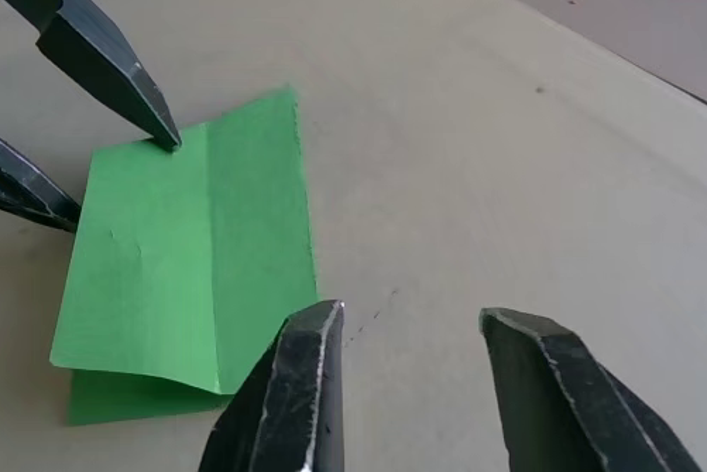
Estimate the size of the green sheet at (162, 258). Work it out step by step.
Actual size ~ 6.9 cm
Opposite edges: (70, 268), (309, 243)
Size in pixels = sqrt((309 - 70)**2 + (268 - 243)**2) = 240 px
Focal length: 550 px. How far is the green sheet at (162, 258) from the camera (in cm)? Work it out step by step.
Depth = focal length * actual size / size in pixels = 550 * 6.9 / 240 = 15.8 cm
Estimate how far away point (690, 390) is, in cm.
15.0
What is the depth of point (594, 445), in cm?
6.1
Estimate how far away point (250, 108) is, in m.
0.21
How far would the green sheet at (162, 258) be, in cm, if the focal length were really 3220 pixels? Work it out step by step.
Depth = focal length * actual size / size in pixels = 3220 * 6.9 / 240 = 92.6 cm
